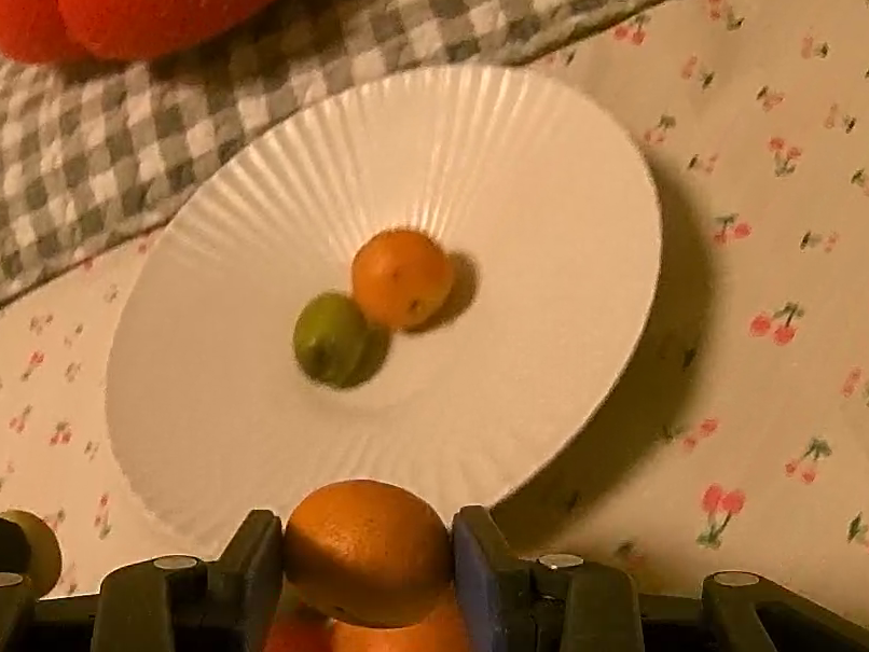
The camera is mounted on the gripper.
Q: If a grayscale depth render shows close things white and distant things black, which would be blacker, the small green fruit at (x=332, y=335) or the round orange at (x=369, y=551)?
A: The small green fruit
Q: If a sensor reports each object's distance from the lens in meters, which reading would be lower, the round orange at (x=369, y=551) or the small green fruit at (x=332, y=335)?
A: The round orange
